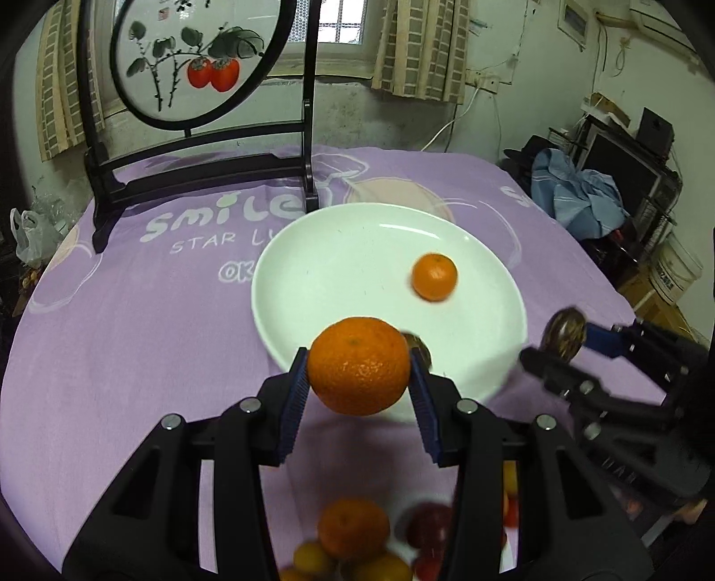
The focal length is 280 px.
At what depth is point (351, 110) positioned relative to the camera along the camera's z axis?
85.6 centimetres

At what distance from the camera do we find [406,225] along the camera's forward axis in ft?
1.059

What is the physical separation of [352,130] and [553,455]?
1073 mm

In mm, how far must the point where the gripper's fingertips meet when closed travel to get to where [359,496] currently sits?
107

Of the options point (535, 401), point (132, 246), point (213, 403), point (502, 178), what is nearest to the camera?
point (213, 403)

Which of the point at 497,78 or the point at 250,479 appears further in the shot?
the point at 497,78

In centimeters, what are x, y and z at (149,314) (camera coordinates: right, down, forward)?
(-20.4, 3.0, 21.2)

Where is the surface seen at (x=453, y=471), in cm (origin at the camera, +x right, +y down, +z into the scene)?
(7.0, 13.6, 15.7)

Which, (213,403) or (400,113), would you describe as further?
(400,113)

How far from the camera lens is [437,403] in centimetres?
7.7

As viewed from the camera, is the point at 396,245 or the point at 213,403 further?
the point at 396,245

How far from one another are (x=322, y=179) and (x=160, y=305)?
0.993 ft

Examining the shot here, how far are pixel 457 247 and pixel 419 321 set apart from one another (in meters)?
0.115

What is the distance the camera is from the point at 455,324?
0.247m

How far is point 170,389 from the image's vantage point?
0.171 m

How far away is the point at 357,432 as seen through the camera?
17.5 cm

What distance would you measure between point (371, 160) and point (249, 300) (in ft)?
1.135

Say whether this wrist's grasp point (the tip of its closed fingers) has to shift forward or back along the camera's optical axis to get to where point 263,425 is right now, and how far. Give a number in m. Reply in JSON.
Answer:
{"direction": "back", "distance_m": 0.063}

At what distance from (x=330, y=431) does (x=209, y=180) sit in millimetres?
360

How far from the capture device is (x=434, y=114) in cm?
91.8

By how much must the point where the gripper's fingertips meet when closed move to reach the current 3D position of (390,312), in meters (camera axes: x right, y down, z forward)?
(0.030, -0.009, 0.120)

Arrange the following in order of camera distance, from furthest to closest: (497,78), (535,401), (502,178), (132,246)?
(497,78)
(502,178)
(132,246)
(535,401)

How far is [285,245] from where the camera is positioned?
0.870 ft

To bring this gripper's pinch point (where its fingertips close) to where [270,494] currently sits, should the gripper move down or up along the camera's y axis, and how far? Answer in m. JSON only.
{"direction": "down", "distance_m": 0.105}

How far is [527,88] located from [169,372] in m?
1.522

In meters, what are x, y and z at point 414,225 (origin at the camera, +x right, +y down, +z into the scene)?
(0.068, -0.071, 0.322)

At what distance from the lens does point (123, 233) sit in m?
0.293
